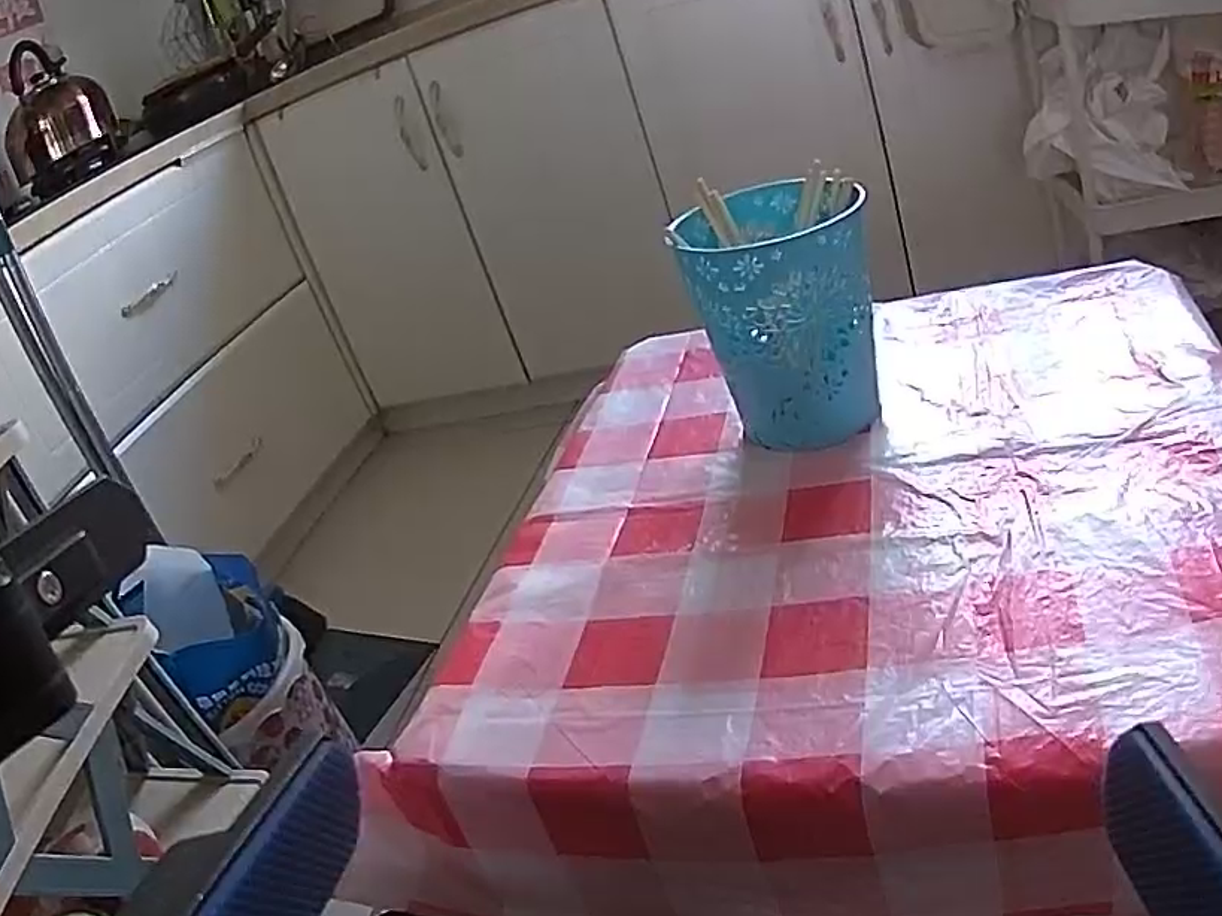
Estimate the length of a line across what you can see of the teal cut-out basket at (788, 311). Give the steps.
True span ≈ 11.0 cm
Edge pixels: (707, 334), (872, 314)
Span in the image = √((872 - 707)² + (334 - 314)²) = 166 px
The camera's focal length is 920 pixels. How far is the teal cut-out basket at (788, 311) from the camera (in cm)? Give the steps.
Distance from the camera = focal length × true span / span in the image = 920 × 11.0 / 166 = 61.0 cm
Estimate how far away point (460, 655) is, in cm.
53.0
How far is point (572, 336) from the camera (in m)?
1.68
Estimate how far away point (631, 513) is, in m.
0.62
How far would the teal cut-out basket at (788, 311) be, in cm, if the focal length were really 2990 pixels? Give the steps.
Distance from the camera = focal length × true span / span in the image = 2990 × 11.0 / 166 = 198.1 cm
